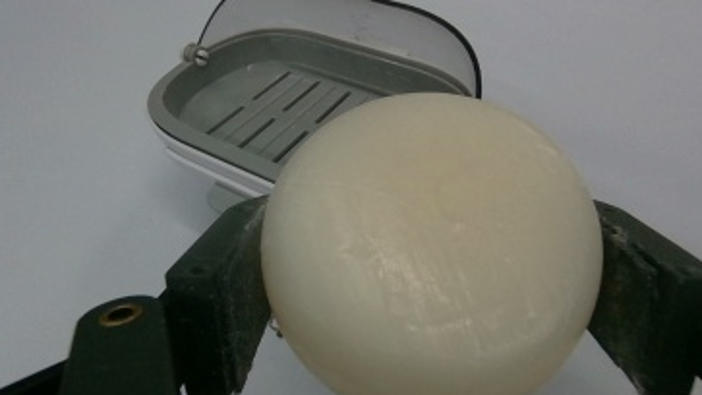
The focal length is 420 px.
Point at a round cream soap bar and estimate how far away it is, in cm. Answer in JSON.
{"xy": [430, 237], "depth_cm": 6.5}
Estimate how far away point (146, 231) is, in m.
0.193
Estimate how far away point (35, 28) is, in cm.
29.3
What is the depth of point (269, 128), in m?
0.166
